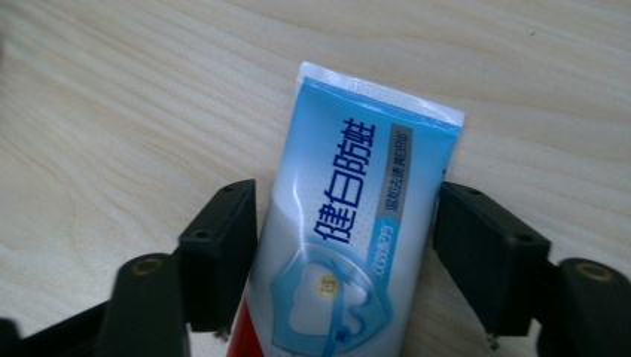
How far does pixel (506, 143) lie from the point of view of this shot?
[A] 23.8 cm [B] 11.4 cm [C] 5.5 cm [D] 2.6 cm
[B] 11.4 cm
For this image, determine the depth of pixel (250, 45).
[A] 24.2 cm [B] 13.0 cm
[B] 13.0 cm
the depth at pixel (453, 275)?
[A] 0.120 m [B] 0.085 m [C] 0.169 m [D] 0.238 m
[B] 0.085 m
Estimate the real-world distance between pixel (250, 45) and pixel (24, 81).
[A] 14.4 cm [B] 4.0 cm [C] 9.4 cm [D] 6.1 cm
[C] 9.4 cm
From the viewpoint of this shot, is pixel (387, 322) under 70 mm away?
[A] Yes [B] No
[B] No
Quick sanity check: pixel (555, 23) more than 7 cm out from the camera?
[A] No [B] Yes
[B] Yes
